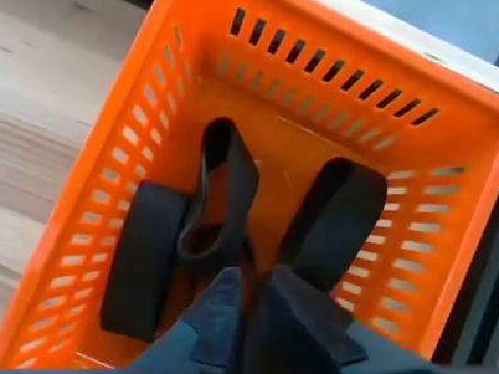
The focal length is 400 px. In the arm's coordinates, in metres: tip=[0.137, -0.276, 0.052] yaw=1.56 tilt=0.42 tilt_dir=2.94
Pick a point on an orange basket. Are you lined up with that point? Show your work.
Orange basket: at (253, 57)
Going straight down, the gripper lands at: (235, 267)
Error right in the image ≈ 0.004 m
Error up in the image ≈ 0.076 m
Image right, in the arm's axes = (cos(yaw), sin(yaw)) = (cos(1.56), sin(1.56)) = (0.011, 1.000)
Image up, in the arm's axes = (-sin(yaw), cos(yaw)) = (-1.000, 0.011)
Move = error right * image right + error up * image up = 0.004 * (0.011, 1.000) + 0.076 * (-1.000, 0.011) = (-0.076, 0.005) m
Target = tip + move = (0.137, -0.276) + (-0.076, 0.005) = (0.061, -0.271) m
Length of the move = sqrt((-0.076)^2 + 0.005^2) = 0.076 m
Lined up (within 0.02 m)? 0.076 >= 0.02, so no
